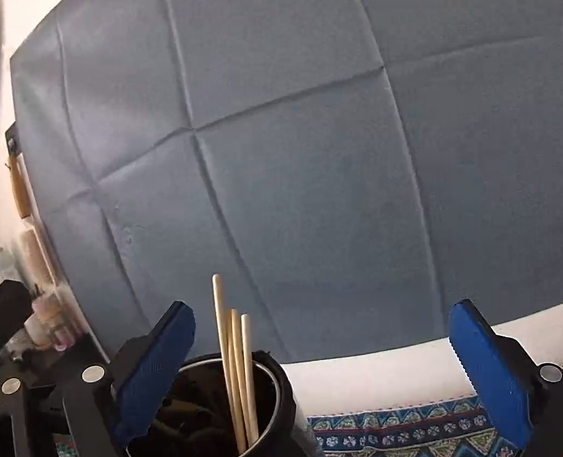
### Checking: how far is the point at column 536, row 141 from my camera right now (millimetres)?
I'd estimate 249 millimetres.

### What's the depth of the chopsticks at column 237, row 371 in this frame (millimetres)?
Around 191 millimetres.

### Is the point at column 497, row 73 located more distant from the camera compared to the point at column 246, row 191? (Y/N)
N

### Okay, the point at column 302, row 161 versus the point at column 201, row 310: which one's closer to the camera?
The point at column 302, row 161 is in front.

